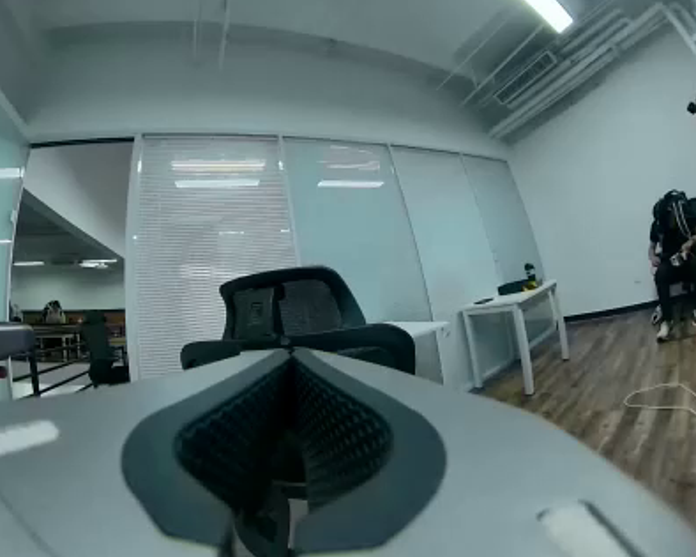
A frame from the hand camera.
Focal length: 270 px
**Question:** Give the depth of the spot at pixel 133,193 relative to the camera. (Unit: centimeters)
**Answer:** 130.6 centimeters

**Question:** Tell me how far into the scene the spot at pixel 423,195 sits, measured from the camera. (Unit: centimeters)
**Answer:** 241.9 centimeters

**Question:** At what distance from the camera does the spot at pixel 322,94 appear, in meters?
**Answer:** 2.067 meters

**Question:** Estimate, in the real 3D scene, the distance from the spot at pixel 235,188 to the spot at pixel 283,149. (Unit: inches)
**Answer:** 20.2 inches

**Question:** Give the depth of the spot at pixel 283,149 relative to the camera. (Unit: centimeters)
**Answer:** 184.3 centimeters

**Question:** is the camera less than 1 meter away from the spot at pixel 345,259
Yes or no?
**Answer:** No

